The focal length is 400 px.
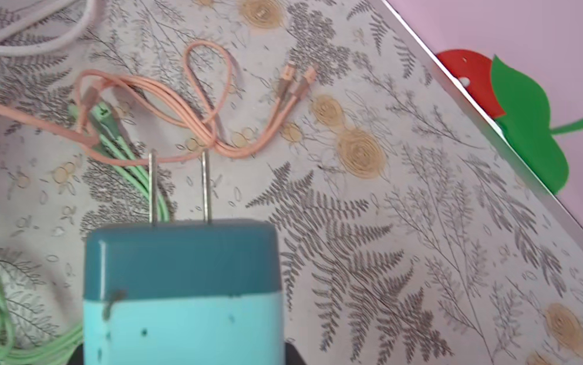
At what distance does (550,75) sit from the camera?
1.242 ft

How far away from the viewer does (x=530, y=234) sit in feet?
1.211

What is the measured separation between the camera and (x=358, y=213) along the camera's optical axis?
319mm

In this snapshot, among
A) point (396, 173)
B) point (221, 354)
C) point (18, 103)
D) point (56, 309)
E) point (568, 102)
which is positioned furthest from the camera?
point (568, 102)

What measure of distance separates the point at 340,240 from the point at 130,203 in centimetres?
15.1

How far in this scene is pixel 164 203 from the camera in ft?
0.869

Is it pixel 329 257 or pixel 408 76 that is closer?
pixel 329 257

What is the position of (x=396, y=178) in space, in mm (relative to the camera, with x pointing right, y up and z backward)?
(76, 4, -343)

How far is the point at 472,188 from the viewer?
36.6cm

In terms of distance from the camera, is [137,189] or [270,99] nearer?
[137,189]

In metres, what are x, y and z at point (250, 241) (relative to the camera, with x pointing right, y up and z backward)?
(-0.009, -0.011, -0.082)

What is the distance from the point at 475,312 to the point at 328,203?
119mm

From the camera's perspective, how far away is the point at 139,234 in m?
0.075

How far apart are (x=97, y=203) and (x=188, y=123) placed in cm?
8.4

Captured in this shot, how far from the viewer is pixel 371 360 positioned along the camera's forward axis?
11.16 inches

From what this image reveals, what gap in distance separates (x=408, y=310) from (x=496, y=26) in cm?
24.1

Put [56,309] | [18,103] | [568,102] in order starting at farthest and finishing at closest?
1. [568,102]
2. [18,103]
3. [56,309]

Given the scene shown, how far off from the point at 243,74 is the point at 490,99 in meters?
0.235

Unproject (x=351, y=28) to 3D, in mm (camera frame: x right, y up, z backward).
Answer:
(52, 136, -387)

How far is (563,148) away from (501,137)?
0.140ft

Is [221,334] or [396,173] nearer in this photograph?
[221,334]

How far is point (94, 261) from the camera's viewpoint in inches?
2.85

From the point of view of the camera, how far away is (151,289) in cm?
7.4
